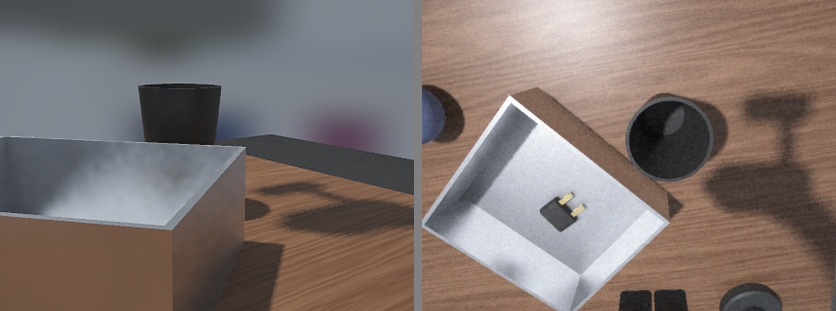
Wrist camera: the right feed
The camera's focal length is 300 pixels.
From the cup at (668, 138), how far is the bin at (526, 181)?
A: 7.5 in B: 13.3 in C: 4.2 in D: 2.4 in
A
Less than 7 in between the lens and point (732, 181)?
A: No B: Yes
A
distance from camera to point (450, 294)?
A: 18.6 in B: 8.5 in
A
For the bin at (526, 181) and point (592, 144), whose distance to the camera is larger?
A: point (592, 144) B: the bin at (526, 181)
B
